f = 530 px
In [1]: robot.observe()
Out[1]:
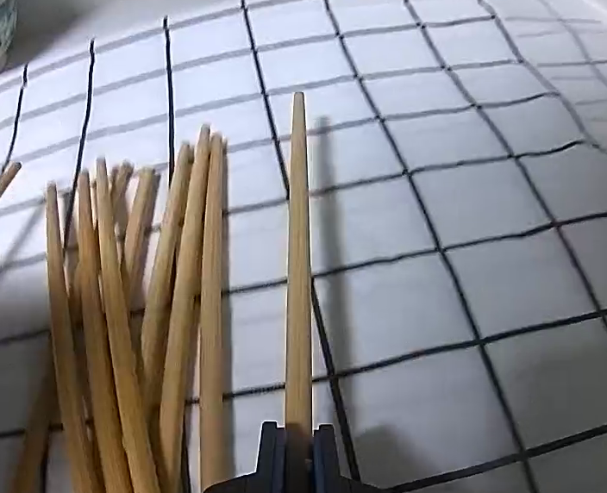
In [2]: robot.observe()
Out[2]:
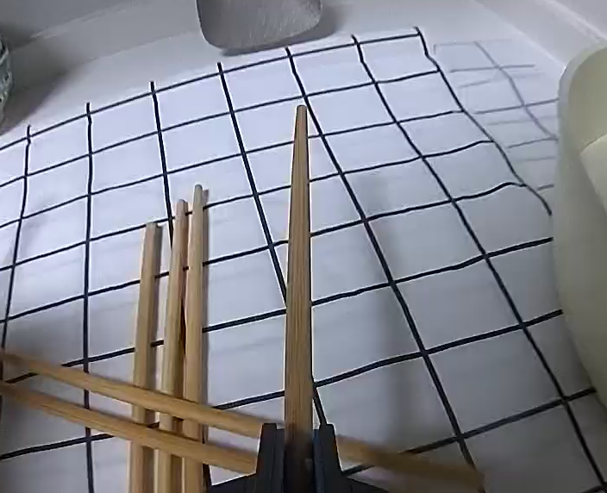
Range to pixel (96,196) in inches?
Looking through the camera, pixel (96,196) is about 11.7 inches away.

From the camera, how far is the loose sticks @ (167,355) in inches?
Measured from the camera, the loose sticks @ (167,355) is 8.5 inches away.

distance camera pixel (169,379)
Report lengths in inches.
Pixel (169,379) appears at a camera distance of 8.2 inches.

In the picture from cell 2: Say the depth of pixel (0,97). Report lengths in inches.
Pixel (0,97) has a depth from the camera of 14.4 inches.

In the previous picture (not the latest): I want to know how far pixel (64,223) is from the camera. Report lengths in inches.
From where the picture was taken, pixel (64,223) is about 8.4 inches away.

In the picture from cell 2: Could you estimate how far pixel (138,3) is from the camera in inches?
The z-distance from the camera to pixel (138,3) is 16.9 inches.

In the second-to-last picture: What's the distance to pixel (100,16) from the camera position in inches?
From where the picture was taken, pixel (100,16) is about 15.1 inches away.

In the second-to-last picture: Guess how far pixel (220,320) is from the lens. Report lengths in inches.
The estimated depth of pixel (220,320) from the camera is 6.8 inches.

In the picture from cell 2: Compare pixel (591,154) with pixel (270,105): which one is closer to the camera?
Checking pixel (591,154) against pixel (270,105), the one with less depth is pixel (591,154).

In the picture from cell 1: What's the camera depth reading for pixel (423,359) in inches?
The distance from the camera to pixel (423,359) is 6.1 inches.

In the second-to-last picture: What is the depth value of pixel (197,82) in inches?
In camera coordinates, pixel (197,82) has a depth of 10.6 inches.

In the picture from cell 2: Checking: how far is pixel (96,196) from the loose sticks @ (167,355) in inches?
Pixel (96,196) and the loose sticks @ (167,355) sit about 5.1 inches from each other.

